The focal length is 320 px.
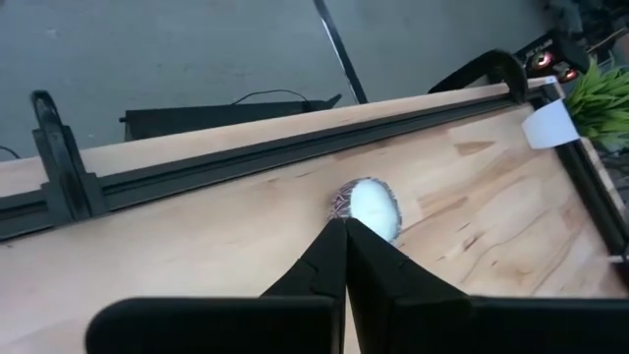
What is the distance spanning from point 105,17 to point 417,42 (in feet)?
5.739

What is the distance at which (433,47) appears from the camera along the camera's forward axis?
7.171ft

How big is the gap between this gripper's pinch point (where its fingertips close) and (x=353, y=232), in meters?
0.018

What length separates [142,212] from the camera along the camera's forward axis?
8.30 inches

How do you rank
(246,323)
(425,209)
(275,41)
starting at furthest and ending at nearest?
(275,41) > (425,209) > (246,323)

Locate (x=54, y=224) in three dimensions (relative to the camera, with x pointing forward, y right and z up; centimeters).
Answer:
(16.8, -14.0, -2.4)

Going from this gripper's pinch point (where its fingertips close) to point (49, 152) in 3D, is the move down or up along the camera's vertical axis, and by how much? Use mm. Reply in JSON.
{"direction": "up", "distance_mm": 34}

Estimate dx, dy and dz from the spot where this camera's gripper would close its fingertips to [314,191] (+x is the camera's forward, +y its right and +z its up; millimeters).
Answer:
(177, -11, 9)

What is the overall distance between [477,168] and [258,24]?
1.342 meters

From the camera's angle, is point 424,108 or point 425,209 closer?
point 425,209

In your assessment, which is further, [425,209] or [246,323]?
[425,209]

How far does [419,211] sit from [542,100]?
0.427 meters

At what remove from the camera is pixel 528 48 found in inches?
84.66

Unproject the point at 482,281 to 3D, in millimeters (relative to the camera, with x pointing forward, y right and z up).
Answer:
(364, 191, -117)

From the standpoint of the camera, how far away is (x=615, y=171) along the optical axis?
1776 millimetres

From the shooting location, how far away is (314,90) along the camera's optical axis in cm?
150.1

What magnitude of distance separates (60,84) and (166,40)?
0.396 metres

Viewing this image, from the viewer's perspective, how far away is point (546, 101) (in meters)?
0.584

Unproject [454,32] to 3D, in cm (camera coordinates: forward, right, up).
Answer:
(240.8, 105.3, 112.0)

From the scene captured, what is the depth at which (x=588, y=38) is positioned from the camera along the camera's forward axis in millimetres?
3259

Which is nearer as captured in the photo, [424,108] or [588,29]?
[424,108]

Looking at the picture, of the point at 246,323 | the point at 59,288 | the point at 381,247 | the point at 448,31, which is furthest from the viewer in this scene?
the point at 448,31

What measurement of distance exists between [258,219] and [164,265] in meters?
0.074

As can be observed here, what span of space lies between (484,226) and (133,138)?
57.2 cm

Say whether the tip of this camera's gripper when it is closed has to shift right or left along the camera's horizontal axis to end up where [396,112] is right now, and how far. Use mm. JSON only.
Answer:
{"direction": "right", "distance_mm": 84}

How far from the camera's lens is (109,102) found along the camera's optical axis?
1038 mm

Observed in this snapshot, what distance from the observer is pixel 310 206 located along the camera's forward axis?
0.916 ft
